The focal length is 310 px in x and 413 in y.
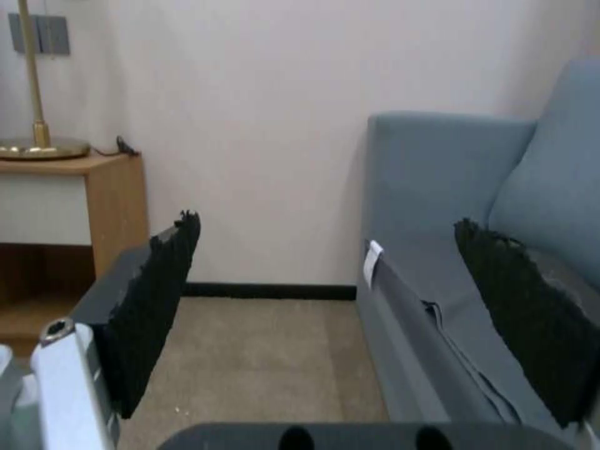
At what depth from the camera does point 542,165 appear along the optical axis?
0.831 metres

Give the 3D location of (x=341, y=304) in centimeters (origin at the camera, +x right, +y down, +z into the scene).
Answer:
(16.7, 23.9, 123.7)

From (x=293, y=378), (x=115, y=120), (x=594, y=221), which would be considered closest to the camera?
(x=594, y=221)

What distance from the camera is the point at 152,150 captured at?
3.691ft

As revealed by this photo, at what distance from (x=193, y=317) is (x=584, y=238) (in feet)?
3.729

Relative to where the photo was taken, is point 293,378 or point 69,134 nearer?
point 293,378

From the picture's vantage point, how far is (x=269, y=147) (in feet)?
3.745

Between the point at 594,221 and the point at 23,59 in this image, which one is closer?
the point at 594,221

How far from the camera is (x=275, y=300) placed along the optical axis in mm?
1229

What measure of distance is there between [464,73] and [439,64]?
97 millimetres

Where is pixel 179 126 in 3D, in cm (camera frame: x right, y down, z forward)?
(-44.5, -27.6, 111.4)

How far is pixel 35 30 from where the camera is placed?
1.032 m

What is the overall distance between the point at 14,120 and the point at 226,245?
0.814 m

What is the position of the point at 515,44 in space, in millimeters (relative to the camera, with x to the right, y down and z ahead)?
(782, -497, 1091)

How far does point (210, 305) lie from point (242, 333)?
0.676 ft

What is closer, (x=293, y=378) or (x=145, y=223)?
(x=293, y=378)

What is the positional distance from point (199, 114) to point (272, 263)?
507 mm

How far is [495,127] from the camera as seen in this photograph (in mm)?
981

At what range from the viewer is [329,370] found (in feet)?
3.032

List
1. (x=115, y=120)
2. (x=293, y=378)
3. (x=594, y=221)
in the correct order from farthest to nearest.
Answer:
1. (x=115, y=120)
2. (x=293, y=378)
3. (x=594, y=221)

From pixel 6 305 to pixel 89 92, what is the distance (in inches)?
23.33

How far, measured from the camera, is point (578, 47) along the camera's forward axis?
1098 millimetres

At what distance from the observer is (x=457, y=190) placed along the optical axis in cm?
100.2
